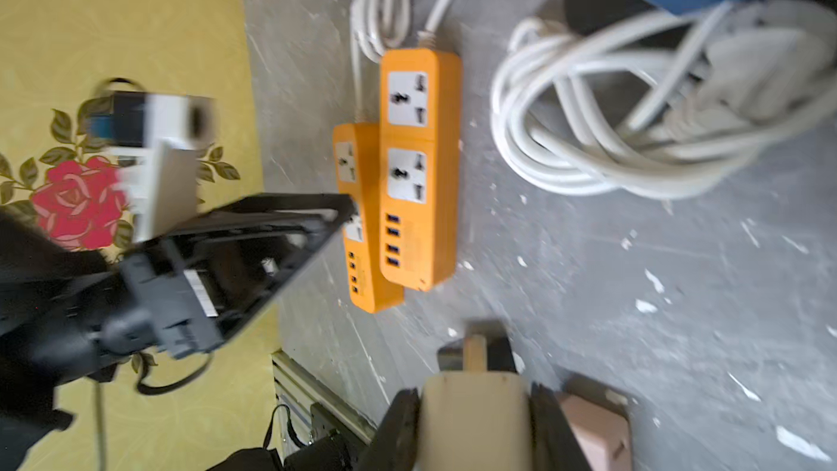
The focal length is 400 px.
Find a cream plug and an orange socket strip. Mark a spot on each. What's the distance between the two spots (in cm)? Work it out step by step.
Cream plug: pixel (470, 447), depth ≈ 7.9 cm
Orange socket strip: pixel (419, 170), depth ≈ 28.2 cm
Gap across the image ≈ 6.4 cm
Depth gap = 28.2 - 7.9 = 20.3 cm
Straight-line distance = sqrt(gap across the image^2 + depth gap^2) = sqrt(6.4^2 + 20.3^2) = 21.3 cm
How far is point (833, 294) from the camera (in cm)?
15.0
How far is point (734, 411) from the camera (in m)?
0.178
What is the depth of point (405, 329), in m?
0.374
